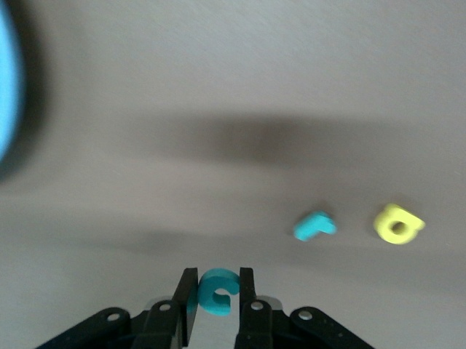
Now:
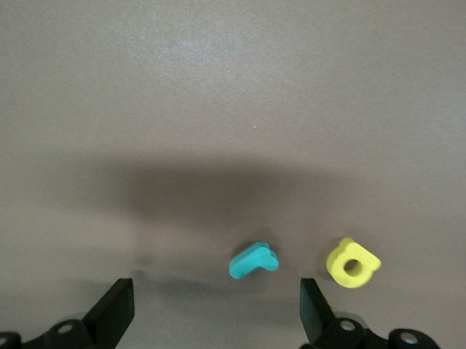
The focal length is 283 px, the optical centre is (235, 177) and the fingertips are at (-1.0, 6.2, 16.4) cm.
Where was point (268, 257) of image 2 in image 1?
[325, 223]
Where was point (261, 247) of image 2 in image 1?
[318, 215]
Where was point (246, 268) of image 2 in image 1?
[308, 231]
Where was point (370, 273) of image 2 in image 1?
[414, 231]
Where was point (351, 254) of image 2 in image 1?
[396, 217]
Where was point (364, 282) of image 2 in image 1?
[409, 239]
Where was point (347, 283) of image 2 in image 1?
[393, 240]
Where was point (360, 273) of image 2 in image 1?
[404, 232]
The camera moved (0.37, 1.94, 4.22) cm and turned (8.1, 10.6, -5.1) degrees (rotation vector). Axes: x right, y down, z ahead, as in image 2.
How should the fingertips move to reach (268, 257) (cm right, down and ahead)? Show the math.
Match in image 1: (325, 223)
Lens distortion: small
With the camera's turn undone = (325, 223) rotated by (-8.1, -10.6, 5.1) degrees = (266, 268)
Parallax in y = 268 - 257 = 11 px
Pixels from centre = 268 - 177 = 91 px
Depth = (focal length * move down - pixels from centre * move ahead) / parallax = (283 * 1.94 - 91 * 4.22) / 11 = (549.02 - 384.02) / 11 = 165 / 11 = 15.0 cm
Right of the camera = (x - centre x) * depth / focal length = (268 - 235) * 15.0 / 283 = 1.7 cm
Down from the camera = (y - centre y) * depth / focal length = (257 - 177) * 15.0 / 283 = 4.2 cm
From the fingertips = (right, down, depth) - fingertips = (1.7, 4.2, 15.0) - (-1.0, 6.2, 16.4) = (2.7, -2.0, -1.4) cm
If I closed now, would that point be between the fingertips? no
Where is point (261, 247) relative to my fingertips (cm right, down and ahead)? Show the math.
Match in image 1: (318, 215)
Lens distortion: small
With the camera's turn undone = (318, 215) rotated by (-8.1, -10.6, 5.1) degrees = (260, 260)
Parallax in y = 260 - 247 = 13 px
Pixels from centre = 260 - 177 = 83 px
Depth = (focal length * move down - pixels from centre * move ahead) / parallax = (283 * 1.94 - 83 * 4.22) / 13 = (549.02 - 350.26) / 13 = 198.76 / 13 = 15.3 cm
Right of the camera = (x - centre x) * depth / focal length = (261 - 235) * 15.3 / 283 = 1.4 cm
Down from the camera = (y - centre y) * depth / focal length = (247 - 177) * 15.3 / 283 = 3.8 cm
From the fingertips = (right, down, depth) - fingertips = (1.4, 3.8, 15.3) - (-1.0, 6.2, 16.4) = (2.4, -2.4, -1.1) cm
If I closed now, would that point be between the fingertips? no
